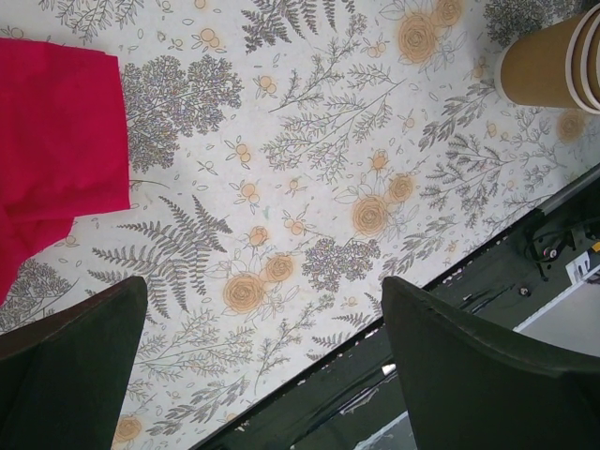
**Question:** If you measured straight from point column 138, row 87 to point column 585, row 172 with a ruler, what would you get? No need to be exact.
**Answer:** approx. 50 cm

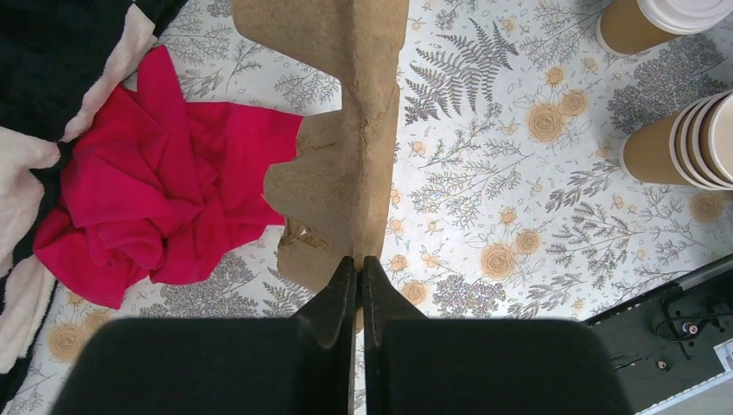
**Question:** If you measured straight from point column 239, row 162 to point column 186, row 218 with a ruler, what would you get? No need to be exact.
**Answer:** approx. 8 cm

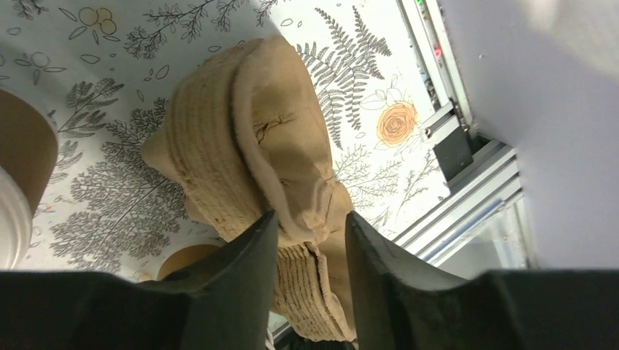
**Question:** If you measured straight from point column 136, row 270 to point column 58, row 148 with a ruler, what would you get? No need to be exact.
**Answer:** approx. 11 cm

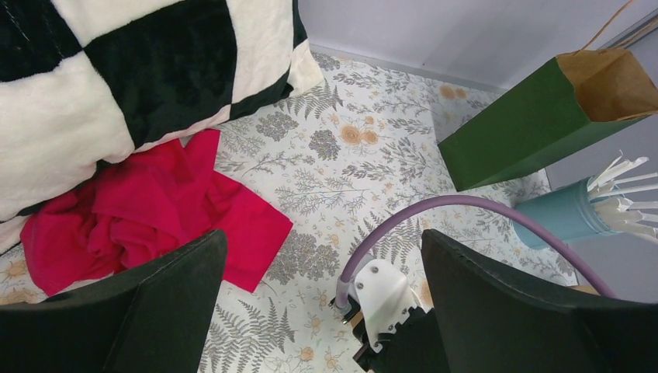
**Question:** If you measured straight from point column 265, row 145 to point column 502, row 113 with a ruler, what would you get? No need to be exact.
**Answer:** approx. 39 cm

